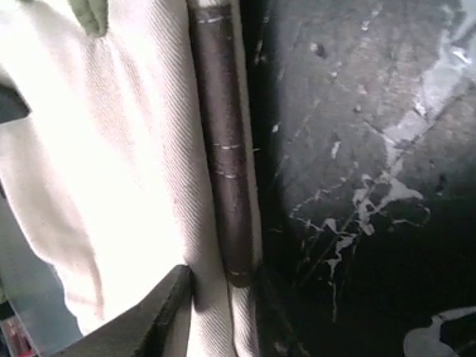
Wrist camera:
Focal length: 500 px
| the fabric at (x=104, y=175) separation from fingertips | 5.5 cm. |
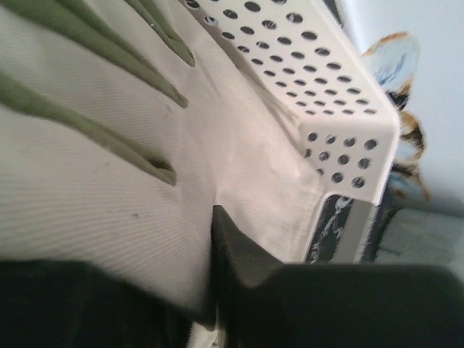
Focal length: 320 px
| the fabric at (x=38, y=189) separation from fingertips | 9.5 cm. |
